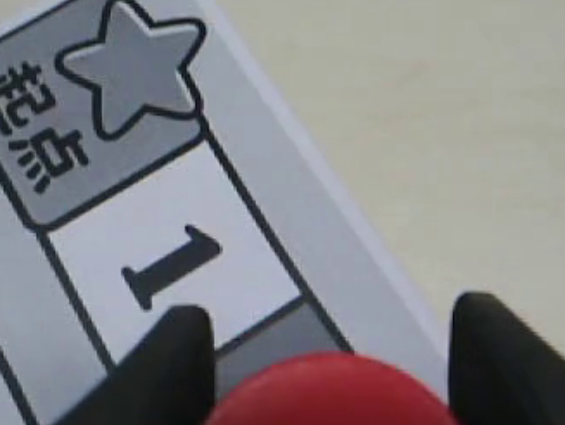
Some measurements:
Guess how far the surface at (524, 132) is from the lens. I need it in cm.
Its depth is about 20.4 centimetres.
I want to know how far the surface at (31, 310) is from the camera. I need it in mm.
Around 200 millimetres.
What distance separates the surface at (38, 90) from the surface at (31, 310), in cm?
approx 5.5 centimetres
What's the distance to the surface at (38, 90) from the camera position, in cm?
It's roughly 21.5 centimetres from the lens.
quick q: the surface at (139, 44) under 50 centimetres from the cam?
Yes
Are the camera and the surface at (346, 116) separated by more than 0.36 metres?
No
